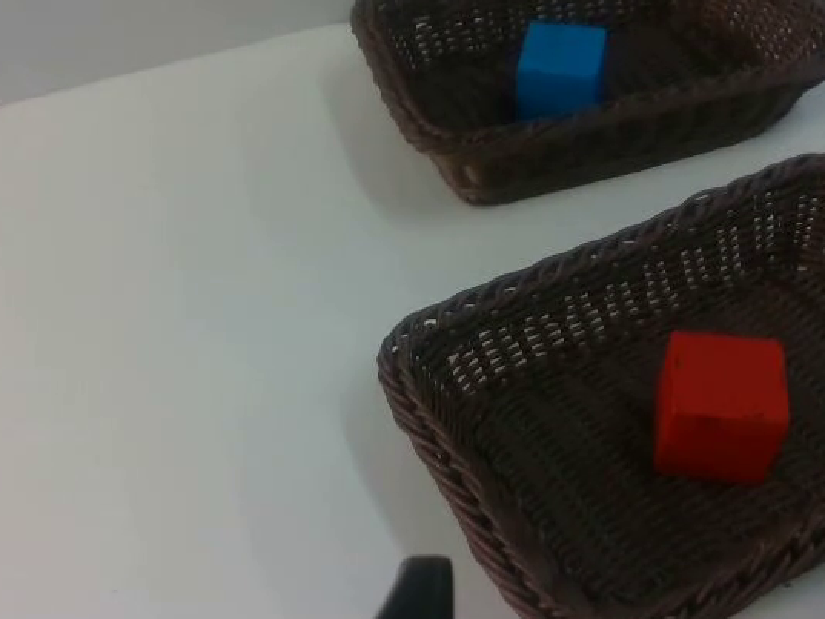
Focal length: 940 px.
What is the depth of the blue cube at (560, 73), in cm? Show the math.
Physical size ~ 5.2 cm
Opposite edges: (516, 70), (602, 76)
Size in pixels = sqrt((602 - 516)**2 + (76 - 70)**2) = 86 px
Distance from the camera = focal length * physical size / size in pixels = 940 * 5.2 / 86 = 56.8 cm
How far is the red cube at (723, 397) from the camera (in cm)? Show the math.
Physical size ~ 6.9 cm
Opposite edges: (716, 480), (729, 335)
Size in pixels = sqrt((729 - 716)**2 + (480 - 335)**2) = 146 px
Distance from the camera = focal length * physical size / size in pixels = 940 * 6.9 / 146 = 44.4 cm
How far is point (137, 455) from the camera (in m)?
0.491
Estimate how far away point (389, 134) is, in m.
0.659
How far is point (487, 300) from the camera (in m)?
0.468
